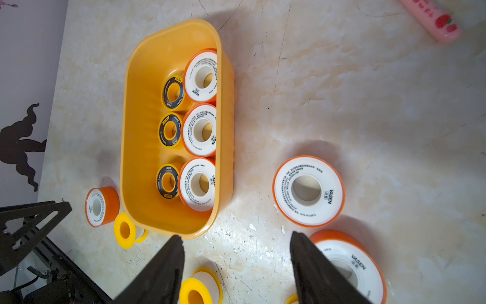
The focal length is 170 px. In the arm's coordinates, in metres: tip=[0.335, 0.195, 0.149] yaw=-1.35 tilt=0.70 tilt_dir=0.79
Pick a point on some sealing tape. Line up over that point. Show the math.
Sealing tape: at (309, 195)
Going straight down, the gripper lands at: (278, 204)
Offset right in the image: about 0.033 m
Offset up in the image: about 0.008 m
Image right, in the arm's axes = (cos(yaw), sin(yaw)) = (cos(-1.35), sin(-1.35)) = (0.219, -0.976)
Image up, in the arm's axes = (-sin(yaw), cos(yaw)) = (0.976, 0.219)
Move = offset right * image right + offset up * image up = 0.033 * (0.219, -0.976) + 0.008 * (0.976, 0.219) = (0.015, -0.030) m
Target = tip + move = (0.335, 0.195) + (0.015, -0.030) = (0.350, 0.165) m
Length of the move = sqrt(0.015^2 + (-0.030)^2) = 0.034 m
Already lined up (within 0.02 m)? 0.034 >= 0.02, so no
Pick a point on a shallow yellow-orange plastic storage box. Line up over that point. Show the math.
Shallow yellow-orange plastic storage box: at (162, 54)
Going straight down, the gripper lands at: (278, 204)
Offset right in the image: about -0.170 m
Offset up in the image: about 0.202 m
Image right, in the arm's axes = (cos(yaw), sin(yaw)) = (cos(-1.35), sin(-1.35)) = (0.219, -0.976)
Image up, in the arm's axes = (-sin(yaw), cos(yaw)) = (0.976, 0.219)
Move = offset right * image right + offset up * image up = -0.170 * (0.219, -0.976) + 0.202 * (0.976, 0.219) = (0.160, 0.210) m
Target = tip + move = (0.335, 0.195) + (0.160, 0.210) = (0.495, 0.405) m
Length of the move = sqrt(0.160^2 + 0.210^2) = 0.264 m
Already lined up (within 0.02 m)? 0.264 >= 0.02, so no
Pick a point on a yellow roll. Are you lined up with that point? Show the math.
Yellow roll: at (129, 233)
Going straight down, the gripper lands at: (278, 204)
Offset right in the image: about -0.269 m
Offset up in the image: about -0.073 m
Image right, in the arm's axes = (cos(yaw), sin(yaw)) = (cos(-1.35), sin(-1.35)) = (0.219, -0.976)
Image up, in the arm's axes = (-sin(yaw), cos(yaw)) = (0.976, 0.219)
Move = offset right * image right + offset up * image up = -0.269 * (0.219, -0.976) + (-0.073) * (0.976, 0.219) = (-0.130, 0.247) m
Target = tip + move = (0.335, 0.195) + (-0.130, 0.247) = (0.205, 0.442) m
Length of the move = sqrt((-0.130)^2 + 0.247^2) = 0.279 m
Lined up (within 0.02 m)? 0.279 >= 0.02, so no
